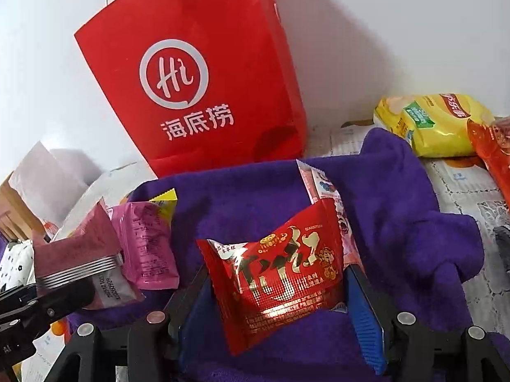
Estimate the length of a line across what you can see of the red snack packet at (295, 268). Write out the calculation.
True span ≈ 5.8 cm
Edges: (216, 298), (343, 251)
Span in the image = sqrt((343 - 216)^2 + (298 - 251)^2) = 135 px
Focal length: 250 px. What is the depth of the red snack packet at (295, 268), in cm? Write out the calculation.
Distance from the camera = focal length * true span / span in the image = 250 * 5.8 / 135 = 10.7 cm
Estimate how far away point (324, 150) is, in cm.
33.0
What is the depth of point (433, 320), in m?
0.12
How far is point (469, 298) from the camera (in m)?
0.14
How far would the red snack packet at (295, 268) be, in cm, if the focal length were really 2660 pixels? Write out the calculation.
Distance from the camera = focal length * true span / span in the image = 2660 * 5.8 / 135 = 114.3 cm
